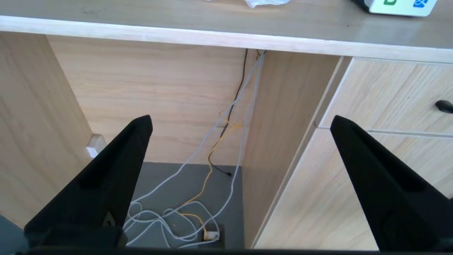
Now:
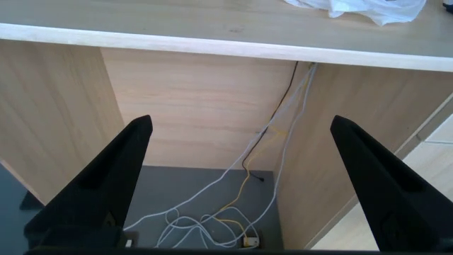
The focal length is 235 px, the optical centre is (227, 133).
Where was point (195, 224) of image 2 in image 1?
[157, 218]
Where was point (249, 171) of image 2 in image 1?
[213, 165]
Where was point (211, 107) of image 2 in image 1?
[168, 100]
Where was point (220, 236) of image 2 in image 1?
[180, 230]
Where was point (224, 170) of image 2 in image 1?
[192, 164]
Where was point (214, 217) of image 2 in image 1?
[177, 211]
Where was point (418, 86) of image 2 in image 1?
[316, 72]
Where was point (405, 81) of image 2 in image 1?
[310, 67]
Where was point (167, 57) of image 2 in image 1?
[116, 49]
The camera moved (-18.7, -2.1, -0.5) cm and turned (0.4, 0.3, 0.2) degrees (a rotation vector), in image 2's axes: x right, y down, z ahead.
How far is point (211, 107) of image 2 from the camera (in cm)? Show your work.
Match in image 1: (168, 100)
Lens distortion: small
With the camera's turn undone = (168, 100) rotated by (-0.4, -0.3, -0.2) degrees = (167, 102)
Shift in x = 167 − 211 = -44 px
Pixels from centre = 167 − 227 = -60 px
Depth = (focal length × move right − pixels from centre × move ahead) ÷ shift = (235 × (-18.7) − (-60) × (-0.5)) ÷ (-44) = (-4394.5 − 30) ÷ (-44) = -4424.5 ÷ (-44) = 100.6 cm
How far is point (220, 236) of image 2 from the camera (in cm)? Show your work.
Match in image 1: (180, 230)
Lens distortion: small
With the camera's turn undone = (180, 230) rotated by (-0.4, -0.3, -0.2) degrees = (179, 232)
Shift in x = 179 − 220 = -41 px
Pixels from centre = 179 − 227 = -48 px
Depth = (focal length × move right − pixels from centre × move ahead) ÷ shift = (235 × (-18.7) − (-48) × (-0.5)) ÷ (-41) = (-4394.5 − 24) ÷ (-41) = -4418.5 ÷ (-41) = 107.8 cm
